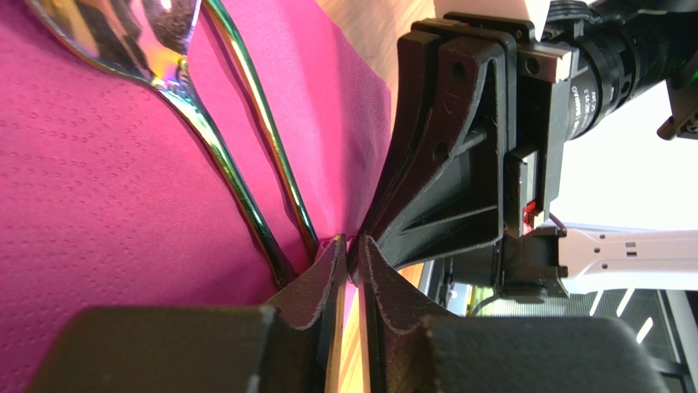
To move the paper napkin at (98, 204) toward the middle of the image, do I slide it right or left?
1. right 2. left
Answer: 1
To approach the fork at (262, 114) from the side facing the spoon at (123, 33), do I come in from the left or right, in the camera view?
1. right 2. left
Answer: 2
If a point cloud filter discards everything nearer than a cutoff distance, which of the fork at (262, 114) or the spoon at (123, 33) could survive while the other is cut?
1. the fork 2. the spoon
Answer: 1
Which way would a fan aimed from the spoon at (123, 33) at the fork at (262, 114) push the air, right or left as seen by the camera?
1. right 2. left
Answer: 1
